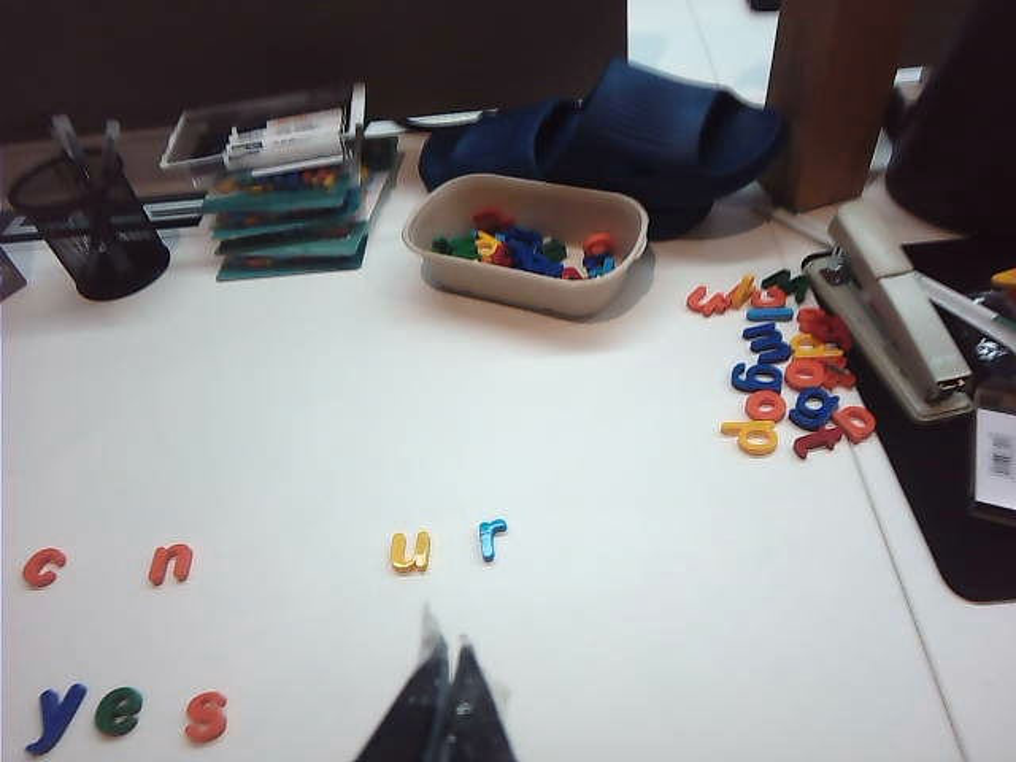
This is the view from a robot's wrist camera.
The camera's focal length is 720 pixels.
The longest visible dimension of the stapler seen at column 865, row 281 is 0.153 m.
